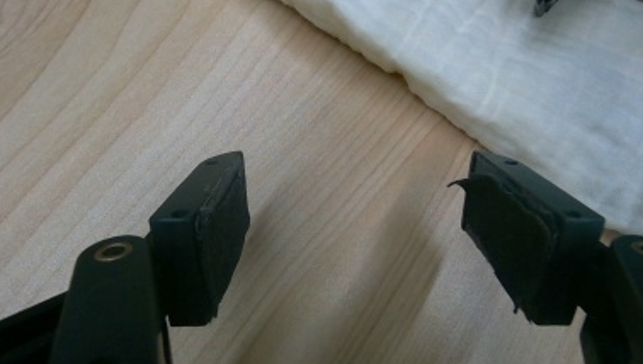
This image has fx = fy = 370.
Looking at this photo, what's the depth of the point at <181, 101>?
around 12.4 centimetres
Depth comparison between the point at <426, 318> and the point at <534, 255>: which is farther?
the point at <426, 318>
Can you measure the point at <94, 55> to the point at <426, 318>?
around 13.9 centimetres
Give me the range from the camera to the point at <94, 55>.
around 12.8 centimetres
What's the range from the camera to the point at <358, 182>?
around 11.8 centimetres
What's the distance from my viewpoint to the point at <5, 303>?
around 10.0 centimetres
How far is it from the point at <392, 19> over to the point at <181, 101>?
around 7.8 centimetres
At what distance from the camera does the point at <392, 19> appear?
around 12.9 centimetres
